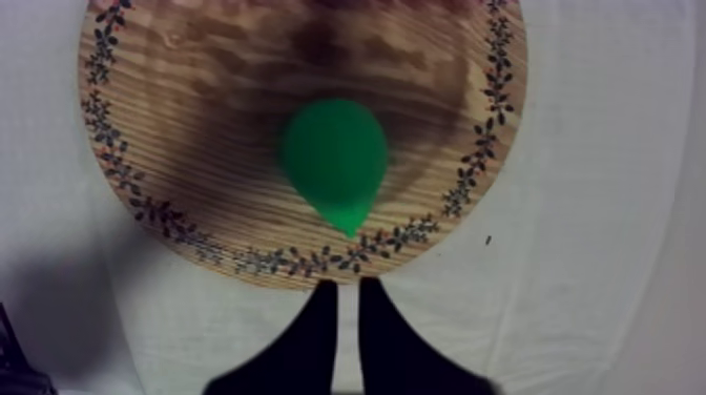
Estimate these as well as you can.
From where the picture was taken, pixel (47, 85) is about 0.206m away.
Straight-line distance, pixel (621, 152) to pixel (47, 85): 0.457m.
In the depth comparison of pixel (595, 362) and pixel (241, 162), the closer one is pixel (241, 162).
In this photo, of pixel (621, 152) and pixel (211, 86), the more distant one is pixel (621, 152).
Looking through the camera, pixel (377, 268) is about 0.288m away.
